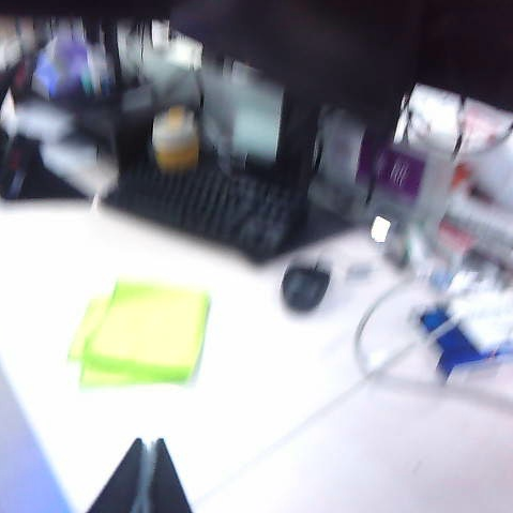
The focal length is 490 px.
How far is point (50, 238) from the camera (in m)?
0.848
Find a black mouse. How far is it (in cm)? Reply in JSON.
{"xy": [305, 283], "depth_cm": 65.5}
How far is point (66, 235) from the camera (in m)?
0.854
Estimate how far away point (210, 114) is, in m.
1.082
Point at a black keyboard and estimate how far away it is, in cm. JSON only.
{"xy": [247, 213], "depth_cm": 78.0}
